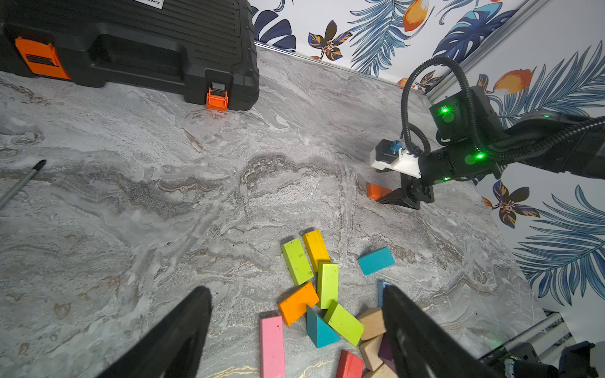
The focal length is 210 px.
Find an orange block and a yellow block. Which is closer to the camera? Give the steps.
Orange block: at (293, 307), depth ≈ 30.2 cm
Yellow block: at (314, 240), depth ≈ 36.0 cm
Depths: 30.2 < 36.0
Answer: orange block
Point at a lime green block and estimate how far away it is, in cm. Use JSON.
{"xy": [328, 269], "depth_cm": 33.5}
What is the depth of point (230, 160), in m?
0.378
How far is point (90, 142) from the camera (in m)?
0.303
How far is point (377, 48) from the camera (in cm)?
66.9
